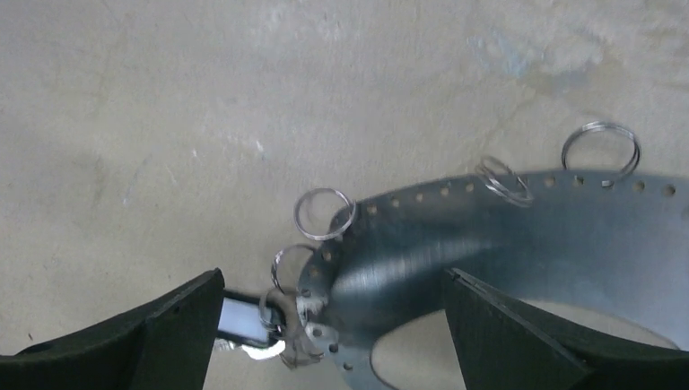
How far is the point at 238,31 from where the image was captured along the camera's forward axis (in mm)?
173

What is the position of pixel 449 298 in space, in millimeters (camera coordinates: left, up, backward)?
(-38, -38, -141)

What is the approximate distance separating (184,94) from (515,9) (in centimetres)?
14.3

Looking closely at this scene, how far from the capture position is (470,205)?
0.152 meters

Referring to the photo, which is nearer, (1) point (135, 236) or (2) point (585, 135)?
(2) point (585, 135)

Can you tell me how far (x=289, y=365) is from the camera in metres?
0.171

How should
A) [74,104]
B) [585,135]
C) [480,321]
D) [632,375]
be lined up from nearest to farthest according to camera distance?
1. [632,375]
2. [480,321]
3. [585,135]
4. [74,104]

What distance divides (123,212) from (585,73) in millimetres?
208

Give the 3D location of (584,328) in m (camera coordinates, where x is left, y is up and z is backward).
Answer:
(-0.060, -0.034, -0.097)

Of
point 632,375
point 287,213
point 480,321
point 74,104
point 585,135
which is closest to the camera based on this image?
point 632,375

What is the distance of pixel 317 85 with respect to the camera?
0.166 m

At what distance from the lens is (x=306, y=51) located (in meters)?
0.166

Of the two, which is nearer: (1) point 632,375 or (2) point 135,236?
(1) point 632,375

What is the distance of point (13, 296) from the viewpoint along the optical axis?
0.203 metres

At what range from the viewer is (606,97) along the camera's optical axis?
0.143m

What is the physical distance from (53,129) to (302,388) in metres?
0.178

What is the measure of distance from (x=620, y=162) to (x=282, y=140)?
131 mm

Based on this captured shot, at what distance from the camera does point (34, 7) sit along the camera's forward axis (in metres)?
0.195

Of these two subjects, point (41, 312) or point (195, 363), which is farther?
point (41, 312)

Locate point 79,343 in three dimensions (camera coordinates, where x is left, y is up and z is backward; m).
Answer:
(0.056, -0.032, -0.080)

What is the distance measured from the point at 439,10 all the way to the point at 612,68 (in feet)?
0.219

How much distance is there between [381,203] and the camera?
0.525 feet

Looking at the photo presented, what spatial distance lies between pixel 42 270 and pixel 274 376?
0.136 metres
